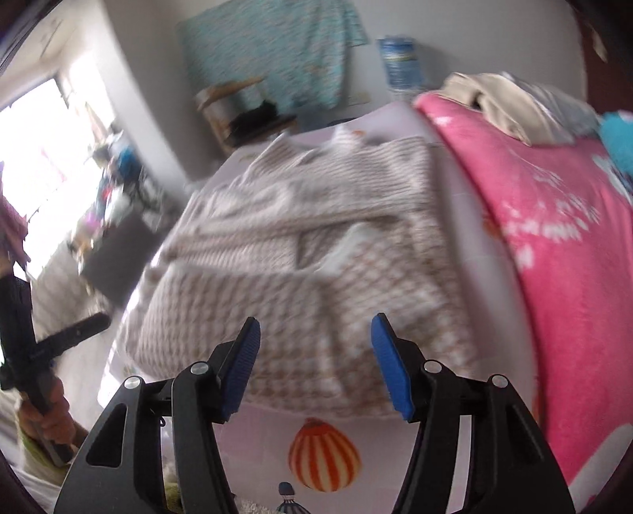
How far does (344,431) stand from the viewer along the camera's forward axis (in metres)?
0.160

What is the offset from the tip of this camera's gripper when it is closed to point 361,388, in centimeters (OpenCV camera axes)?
(3.1, 4.8, 1.5)

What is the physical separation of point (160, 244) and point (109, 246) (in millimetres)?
371

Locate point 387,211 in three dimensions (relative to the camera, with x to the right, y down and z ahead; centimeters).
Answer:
(8.3, -5.6, 25.9)

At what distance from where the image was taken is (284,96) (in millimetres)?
1523

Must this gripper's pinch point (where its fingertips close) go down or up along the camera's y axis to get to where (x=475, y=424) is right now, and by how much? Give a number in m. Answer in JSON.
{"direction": "down", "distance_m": 0.019}

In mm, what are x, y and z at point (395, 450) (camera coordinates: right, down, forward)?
(62, 143, 136)

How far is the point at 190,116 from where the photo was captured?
142.3cm

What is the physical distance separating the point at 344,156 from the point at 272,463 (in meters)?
0.416

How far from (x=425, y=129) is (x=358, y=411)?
1.594 feet

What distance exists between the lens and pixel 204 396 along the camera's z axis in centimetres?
6.4

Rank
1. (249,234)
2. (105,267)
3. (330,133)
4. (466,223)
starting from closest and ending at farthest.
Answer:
(466,223), (249,234), (330,133), (105,267)

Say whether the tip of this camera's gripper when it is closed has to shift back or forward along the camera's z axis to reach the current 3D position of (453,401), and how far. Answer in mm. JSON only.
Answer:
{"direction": "back", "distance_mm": 73}

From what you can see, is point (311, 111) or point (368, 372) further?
point (311, 111)

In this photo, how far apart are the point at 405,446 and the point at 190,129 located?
1980 millimetres

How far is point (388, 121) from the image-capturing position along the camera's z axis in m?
0.484

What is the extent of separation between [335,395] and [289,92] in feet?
6.342

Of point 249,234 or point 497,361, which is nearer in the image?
point 497,361

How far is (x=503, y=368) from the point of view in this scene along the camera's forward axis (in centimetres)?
13.2

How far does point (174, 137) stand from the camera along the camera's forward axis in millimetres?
1317

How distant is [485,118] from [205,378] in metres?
0.589

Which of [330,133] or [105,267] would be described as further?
[105,267]

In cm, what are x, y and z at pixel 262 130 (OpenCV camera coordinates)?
(-27.3, -69.4, 113.3)

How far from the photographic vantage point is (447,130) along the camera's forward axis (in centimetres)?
37.6

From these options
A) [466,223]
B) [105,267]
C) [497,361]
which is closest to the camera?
[497,361]

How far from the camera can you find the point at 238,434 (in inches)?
7.02

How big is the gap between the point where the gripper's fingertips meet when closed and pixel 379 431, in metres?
0.110
